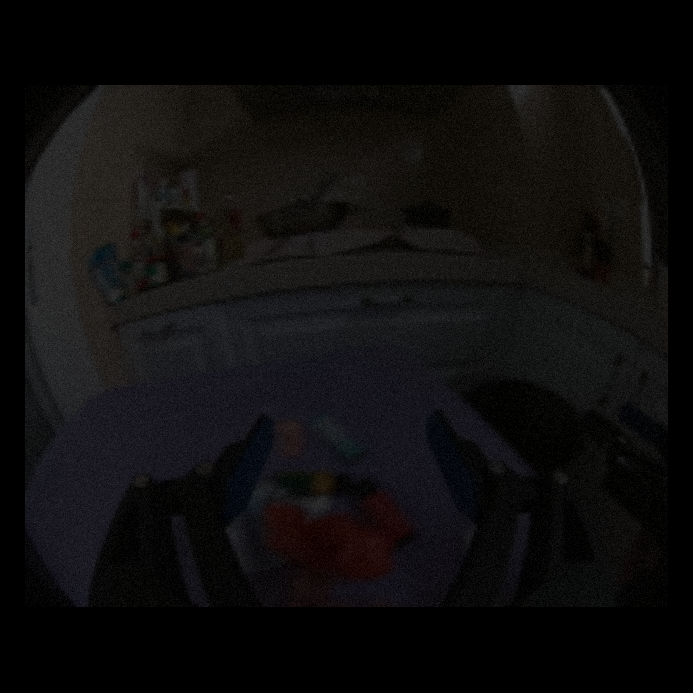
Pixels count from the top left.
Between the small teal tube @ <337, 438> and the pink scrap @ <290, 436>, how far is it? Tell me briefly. About 5 cm apart.
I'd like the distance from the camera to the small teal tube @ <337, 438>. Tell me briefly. 25 cm.
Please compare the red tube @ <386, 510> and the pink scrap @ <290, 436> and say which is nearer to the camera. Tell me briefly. Should be the red tube.
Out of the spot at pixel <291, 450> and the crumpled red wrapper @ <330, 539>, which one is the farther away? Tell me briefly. The spot at pixel <291, 450> is deeper.
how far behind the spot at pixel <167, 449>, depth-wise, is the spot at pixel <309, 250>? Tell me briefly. Roughly 35 cm farther from the camera.
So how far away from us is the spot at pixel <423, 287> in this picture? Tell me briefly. Its depth is about 53 cm.
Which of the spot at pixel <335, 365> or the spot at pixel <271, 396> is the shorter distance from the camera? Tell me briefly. The spot at pixel <271, 396> is closer to the camera.
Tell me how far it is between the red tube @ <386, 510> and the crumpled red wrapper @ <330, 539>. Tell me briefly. They're about 5 cm apart.
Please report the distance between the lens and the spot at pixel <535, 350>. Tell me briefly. Estimated at 54 cm.
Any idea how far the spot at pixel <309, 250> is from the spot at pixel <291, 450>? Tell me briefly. roughly 51 cm
